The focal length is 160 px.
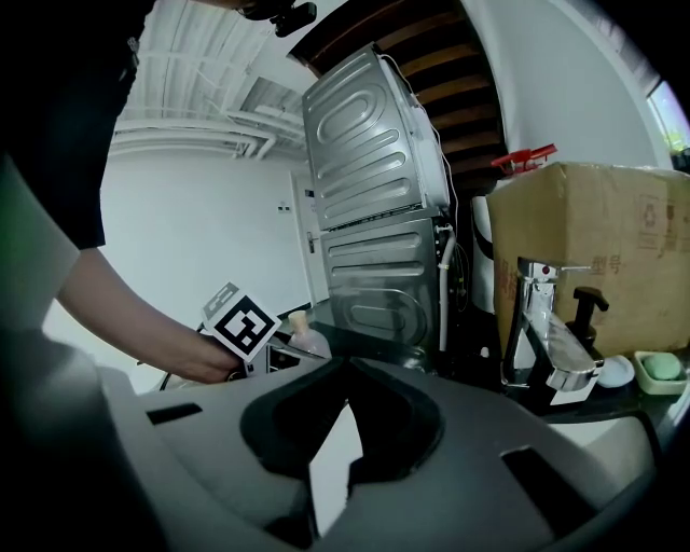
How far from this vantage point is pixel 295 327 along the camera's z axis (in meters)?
0.259

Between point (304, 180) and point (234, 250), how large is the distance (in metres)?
1.507

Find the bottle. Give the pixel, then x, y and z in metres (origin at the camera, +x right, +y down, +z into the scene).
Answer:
[305,335], at (-0.071, 0.103, 0.264)

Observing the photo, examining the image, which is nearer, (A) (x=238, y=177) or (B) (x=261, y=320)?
(B) (x=261, y=320)

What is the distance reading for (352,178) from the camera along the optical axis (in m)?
0.571

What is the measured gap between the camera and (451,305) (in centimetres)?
50.2

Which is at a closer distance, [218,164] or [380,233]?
[380,233]

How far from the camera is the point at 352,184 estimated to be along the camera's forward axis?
1.898 ft

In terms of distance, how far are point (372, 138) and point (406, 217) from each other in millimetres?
321

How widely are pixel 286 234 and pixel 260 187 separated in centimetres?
71.7

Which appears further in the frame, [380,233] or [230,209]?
[230,209]

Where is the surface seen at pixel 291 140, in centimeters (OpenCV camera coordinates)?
(-79.8, -194.7, 188.7)

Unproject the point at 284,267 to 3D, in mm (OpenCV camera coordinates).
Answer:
(-838, -104, 2085)

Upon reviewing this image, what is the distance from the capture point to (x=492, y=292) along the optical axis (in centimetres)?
80.0

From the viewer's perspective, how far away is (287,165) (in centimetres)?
206.7

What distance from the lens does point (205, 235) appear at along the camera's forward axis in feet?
4.570

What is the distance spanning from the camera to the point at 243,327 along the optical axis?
15.9 centimetres

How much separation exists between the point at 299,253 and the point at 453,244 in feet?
6.755
